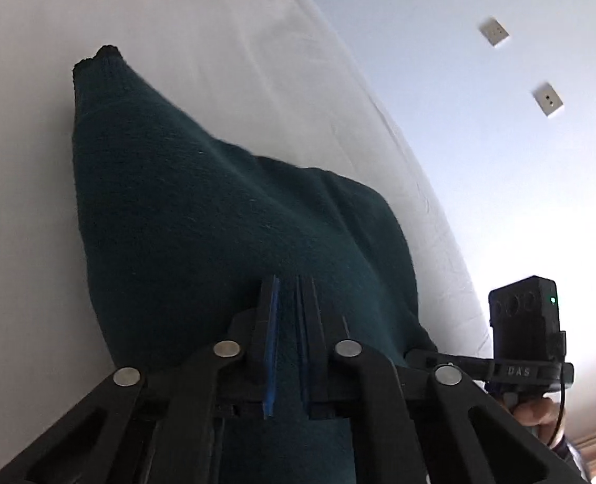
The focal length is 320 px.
Can you tell if the spot at column 64, row 439 is closer to the camera than the spot at column 543, row 168? True or false? Answer: true
how much further is the spot at column 409, row 103 than the spot at column 317, row 129 from the cam
Report lengths in centimetres. A rough figure will do. Spell it out. Answer: ninety-eight centimetres
Depth order question: does the spot at column 100, row 268 come after the spot at column 241, row 370 going away from the camera? True or false? Answer: true
Judging from the image, how far is the spot at column 64, row 439 from the spot at column 317, row 129, in centimetres? A rough figure will do. Spell it out. Answer: thirty centimetres
